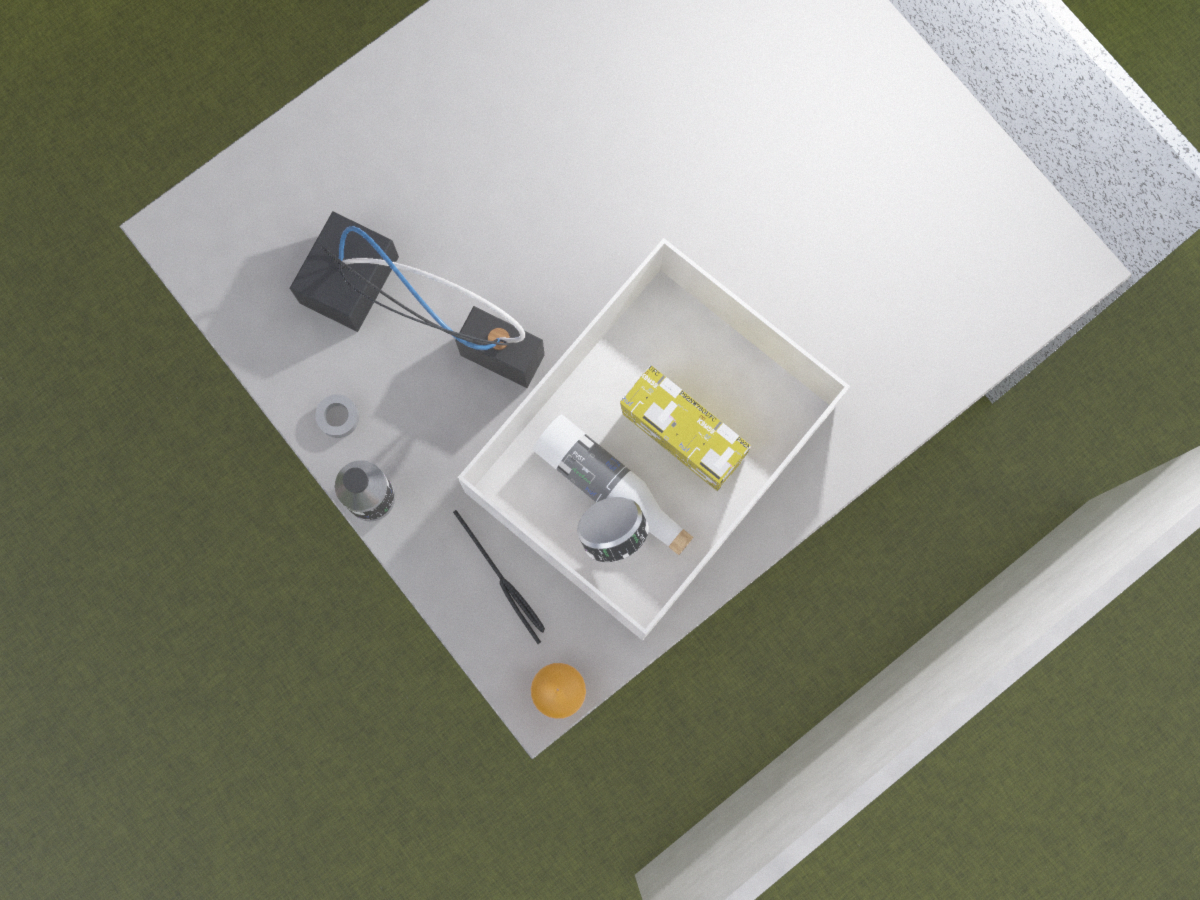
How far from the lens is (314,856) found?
2.749 m

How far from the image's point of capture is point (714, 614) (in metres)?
2.828

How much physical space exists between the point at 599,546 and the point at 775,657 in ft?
3.147

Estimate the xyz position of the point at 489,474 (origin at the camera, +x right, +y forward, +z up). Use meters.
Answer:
(-0.144, 2.075, -0.032)

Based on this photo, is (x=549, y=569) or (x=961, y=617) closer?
(x=549, y=569)

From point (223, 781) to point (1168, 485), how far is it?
1640 millimetres

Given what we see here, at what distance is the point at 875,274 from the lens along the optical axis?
2129 mm

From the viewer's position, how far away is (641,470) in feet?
6.813

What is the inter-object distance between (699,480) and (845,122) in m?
0.536

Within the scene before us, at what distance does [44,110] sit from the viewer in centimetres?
299.4

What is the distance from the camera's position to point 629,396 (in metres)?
1.988

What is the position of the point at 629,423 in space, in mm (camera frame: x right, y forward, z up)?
(39, 2088, 35)

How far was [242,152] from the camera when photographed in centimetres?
215.6

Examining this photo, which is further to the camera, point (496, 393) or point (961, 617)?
point (961, 617)

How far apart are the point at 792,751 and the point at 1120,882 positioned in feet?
2.057

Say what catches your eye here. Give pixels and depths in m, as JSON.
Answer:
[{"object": "bottle", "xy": [604, 477], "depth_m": 2.014}, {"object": "box", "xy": [684, 428], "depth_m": 1.980}]

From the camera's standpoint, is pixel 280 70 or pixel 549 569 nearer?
pixel 549 569

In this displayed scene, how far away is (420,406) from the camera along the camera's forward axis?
6.869 feet
